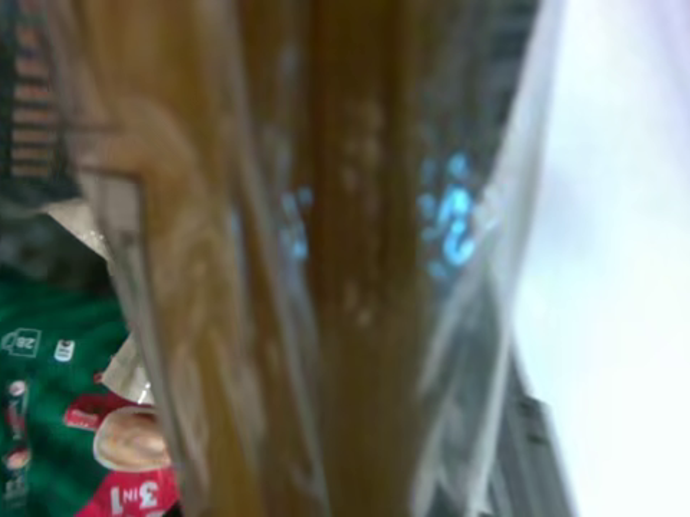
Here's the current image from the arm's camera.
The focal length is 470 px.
1. What's the depth of pixel (20,368) in this frame (mm)?
264 mm
2. What's the depth of pixel (582,300) in this frame (mm)?
307 mm
3. What's the depth of pixel (53,408) in this frame (mm)?
268 mm
4. What's the depth of pixel (595,391) in this frame (mm)?
303 mm
5. What's the depth of pixel (597,359) in this frame (mm)?
303 mm
6. What's the depth of pixel (611,422) in this frame (mm)?
299 mm
7. Where along the depth axis is pixel (512,397), counting from the camera (mm)?
259 mm
